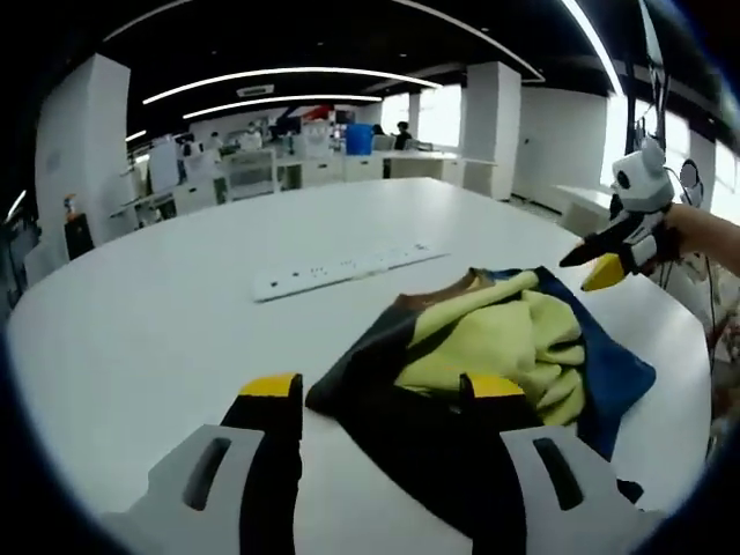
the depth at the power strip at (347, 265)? I'd say 33.9 cm.
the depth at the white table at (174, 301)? I'd say 24.7 cm.
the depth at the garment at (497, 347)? I'd say 14.8 cm.
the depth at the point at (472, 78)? I'd say 322.0 cm.
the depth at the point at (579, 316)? I'd say 22.8 cm.
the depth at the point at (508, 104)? I'd say 313.6 cm.
